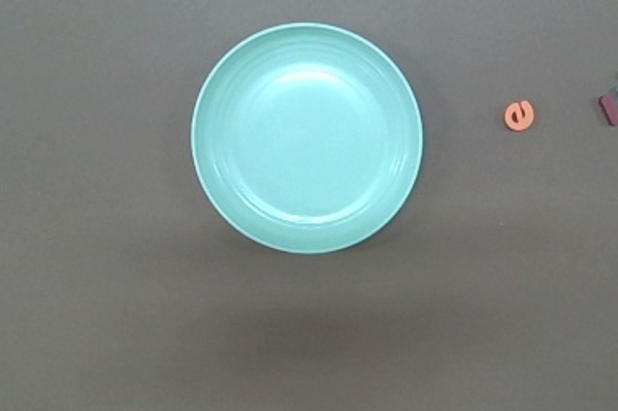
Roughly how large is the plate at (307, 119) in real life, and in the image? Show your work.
True size ≈ 19.7 cm
Opposite edges: (191, 137), (421, 137)
Size in pixels = 421 − 191 = 230 px
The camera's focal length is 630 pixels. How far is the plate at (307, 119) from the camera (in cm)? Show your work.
Depth = focal length × true size / size in pixels = 630 × 19.7 / 230 = 54.0 cm
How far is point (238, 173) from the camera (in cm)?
56.1
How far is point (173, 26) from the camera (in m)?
0.546
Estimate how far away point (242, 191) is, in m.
0.562
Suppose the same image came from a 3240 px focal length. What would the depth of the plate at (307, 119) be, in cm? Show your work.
Depth = focal length × true size / size in pixels = 3240 × 19.7 / 230 = 277.5 cm
